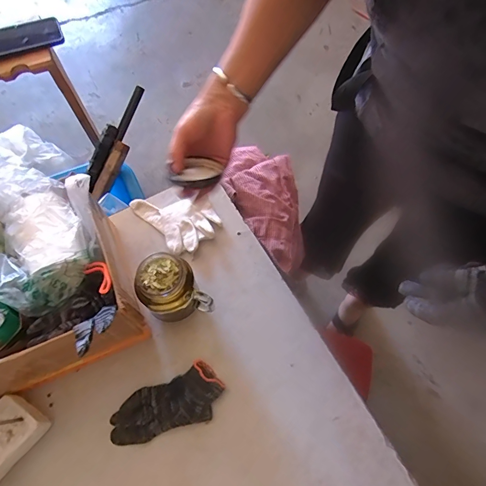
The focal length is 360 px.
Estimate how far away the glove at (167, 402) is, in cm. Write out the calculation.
Edges: (110, 440), (224, 384)
True span ≈ 19.2 cm
Apparent span = sqrt((224 - 110)^2 + (440 - 384)^2) = 127 px
Depth = focal length * true span / apparent span = 360 * 19.2 / 127 = 54.4 cm
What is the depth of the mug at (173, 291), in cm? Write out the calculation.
Edges: (146, 256), (187, 317)
True span ≈ 11.4 cm
Apparent span = sqrt((187 - 146)^2 + (317 - 256)^2) = 73 px
Depth = focal length * true span / apparent span = 360 * 11.4 / 73 = 56.2 cm
